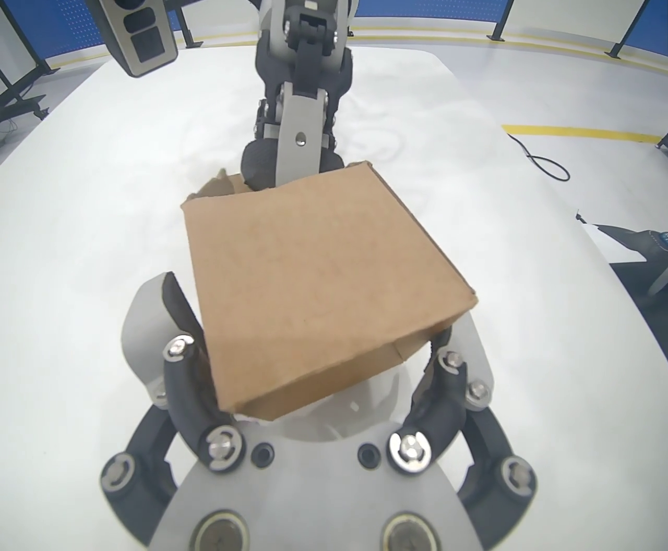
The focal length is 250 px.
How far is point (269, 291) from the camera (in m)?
0.08
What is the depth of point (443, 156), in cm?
25.7
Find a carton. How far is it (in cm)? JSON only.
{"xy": [324, 271], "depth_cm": 8.6}
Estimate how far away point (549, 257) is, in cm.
18.9
